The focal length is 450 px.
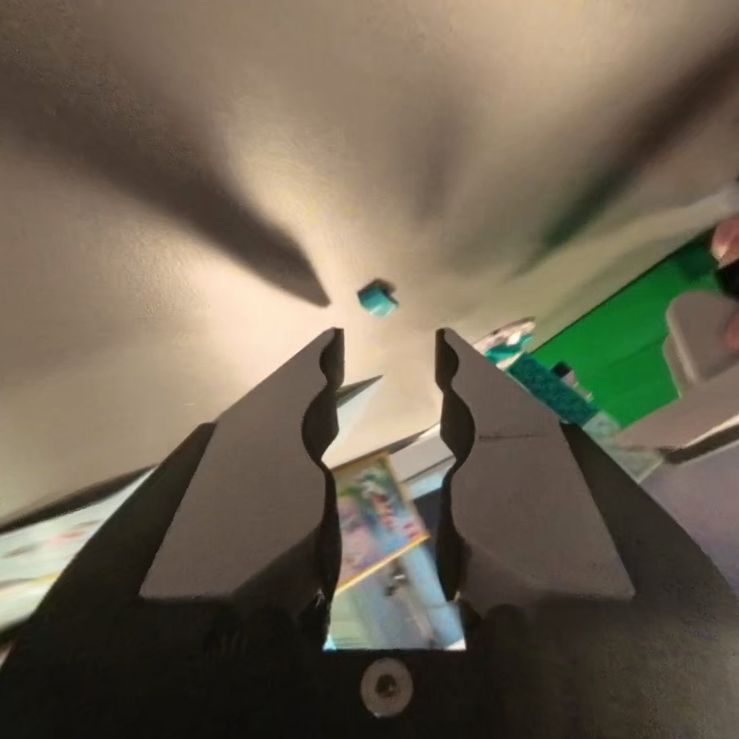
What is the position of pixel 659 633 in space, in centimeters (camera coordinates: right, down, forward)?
(3.8, 3.4, 5.6)

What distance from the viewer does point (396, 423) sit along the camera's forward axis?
0.486 meters

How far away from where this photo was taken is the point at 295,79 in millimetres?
70

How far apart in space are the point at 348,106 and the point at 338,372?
0.219ft

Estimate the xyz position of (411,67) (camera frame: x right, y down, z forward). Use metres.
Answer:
(0.007, -0.051, 0.076)

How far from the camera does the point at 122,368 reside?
0.128m

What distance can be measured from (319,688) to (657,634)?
43 millimetres

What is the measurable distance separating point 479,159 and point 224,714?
0.115 metres

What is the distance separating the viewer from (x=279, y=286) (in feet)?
0.405

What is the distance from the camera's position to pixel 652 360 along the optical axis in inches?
13.33

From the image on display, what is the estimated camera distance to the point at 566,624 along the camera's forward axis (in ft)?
0.192

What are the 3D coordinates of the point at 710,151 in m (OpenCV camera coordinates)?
(0.133, -0.084, 0.169)

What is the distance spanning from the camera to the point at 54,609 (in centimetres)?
6.4

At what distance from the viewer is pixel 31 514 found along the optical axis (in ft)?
0.691

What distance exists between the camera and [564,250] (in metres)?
0.200

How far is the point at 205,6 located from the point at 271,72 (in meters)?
0.012
